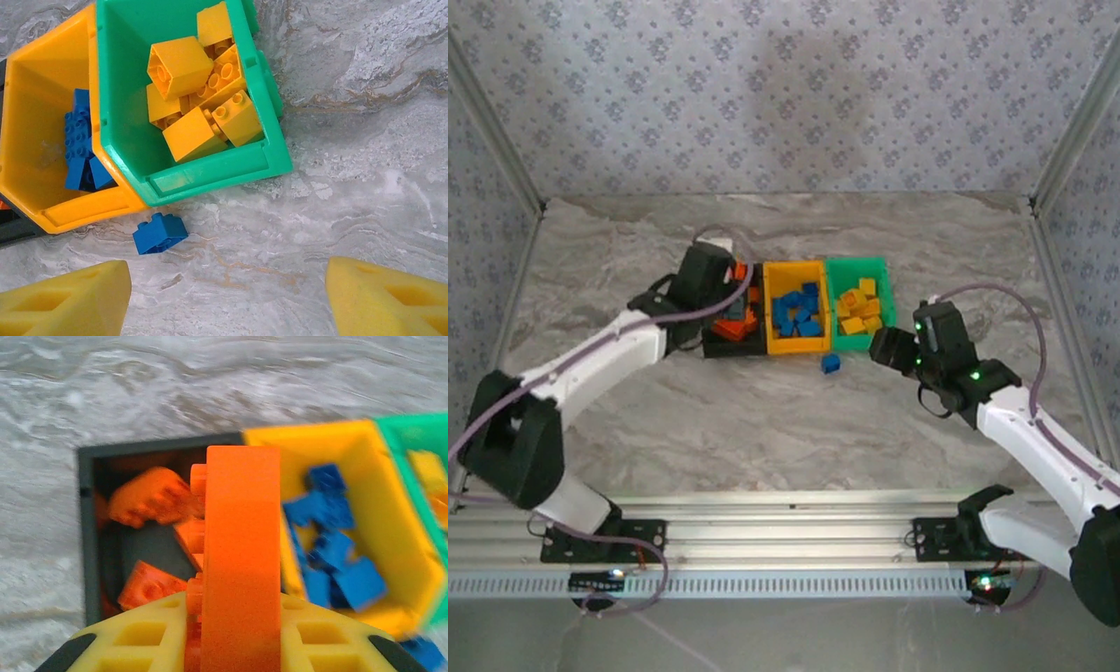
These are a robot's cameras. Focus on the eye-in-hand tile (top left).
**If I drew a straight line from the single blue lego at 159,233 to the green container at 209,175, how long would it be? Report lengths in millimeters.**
About 64mm, straight-line.

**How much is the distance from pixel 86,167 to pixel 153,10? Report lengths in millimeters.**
158mm

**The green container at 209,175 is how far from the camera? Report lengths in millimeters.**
I'd say 199mm.

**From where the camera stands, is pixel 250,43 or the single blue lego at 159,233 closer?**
Looks like pixel 250,43.

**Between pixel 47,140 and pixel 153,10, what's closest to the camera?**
It looks like pixel 153,10 is nearer.

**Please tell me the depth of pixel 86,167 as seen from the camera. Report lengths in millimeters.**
Close to 265mm.

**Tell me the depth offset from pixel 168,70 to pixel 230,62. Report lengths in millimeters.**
The gap is 30mm.

